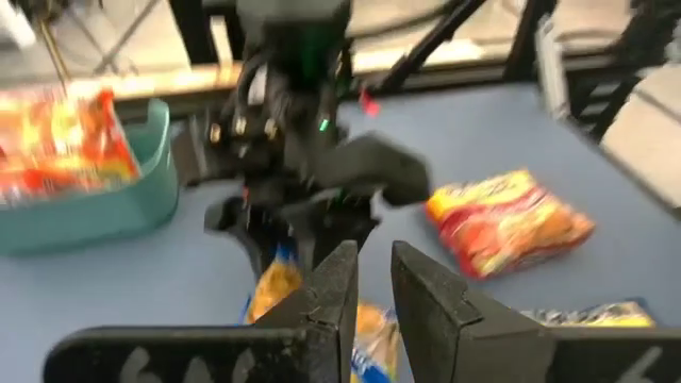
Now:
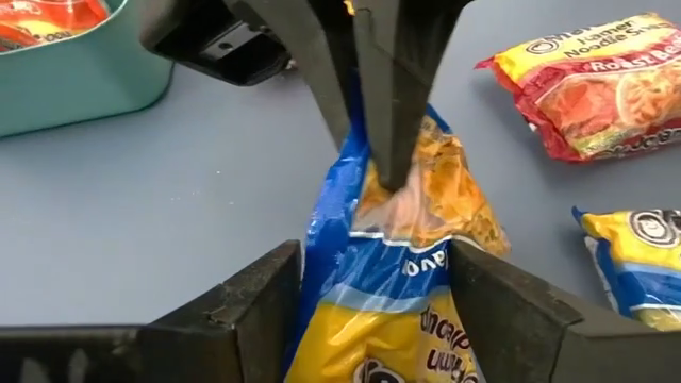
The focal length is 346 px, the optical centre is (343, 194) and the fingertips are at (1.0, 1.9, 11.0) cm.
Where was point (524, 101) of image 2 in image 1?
[444, 233]
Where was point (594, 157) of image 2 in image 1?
[488, 276]
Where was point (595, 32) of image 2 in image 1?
[487, 184]
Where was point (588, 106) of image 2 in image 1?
[484, 239]
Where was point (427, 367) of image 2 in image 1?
out of view
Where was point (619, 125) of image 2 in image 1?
[502, 252]
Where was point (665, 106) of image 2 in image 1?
[528, 241]
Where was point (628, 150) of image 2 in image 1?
[512, 268]
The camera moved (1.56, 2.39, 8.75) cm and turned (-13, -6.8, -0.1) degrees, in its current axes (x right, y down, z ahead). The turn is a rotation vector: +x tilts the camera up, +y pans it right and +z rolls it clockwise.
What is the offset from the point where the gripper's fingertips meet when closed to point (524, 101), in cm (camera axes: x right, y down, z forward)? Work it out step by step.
In image 1: (444, 233)
Lens distortion: small
Corrected for the turn = (444, 233) rotated by (13, 6.8, 0.1) degrees = (491, 154)
Disparity in y = 154 - 101 = 53 px
Pixels from centre = 154 - 194 = -40 px
Depth = (focal length * move down - pixels from centre * move ahead) / disparity = (346 * 2.39 - (-40) * 8.75) / 53 = (826.94 - (-350)) / 53 = 1176.94 / 53 = 22.2 cm
Right of the camera ~ 11.7 cm
Down from the camera ~ -6.1 cm
From the fingertips = (right, down, depth) - fingertips = (11.7, -6.1, 22.2) - (1.0, 1.9, 11.0) = (10.7, -8.0, 11.2) cm
Is that point where the fingertips would close? no
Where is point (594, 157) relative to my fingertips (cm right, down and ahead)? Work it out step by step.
In image 1: (488, 276)
Lens distortion: small
Corrected for the turn = (488, 276) rotated by (13, 6.8, 0.1) degrees = (534, 199)
Disparity in x = 534 - 594 = -60 px
Pixels from centre = 534 - 343 = 191 px
Depth = (focal length * move right - pixels from centre * move ahead) / disparity = (346 * 1.56 - 191 * 8.75) / (-60) = (539.76 - 1671.25) / (-60) = -1131.49 / (-60) = 18.9 cm
Right of the camera ~ 13.9 cm
Down from the camera ~ -2.0 cm
From the fingertips = (right, down, depth) - fingertips = (13.9, -2.0, 18.9) - (1.0, 1.9, 11.0) = (12.9, -3.9, 7.9) cm
Is that point where the fingertips would close? no
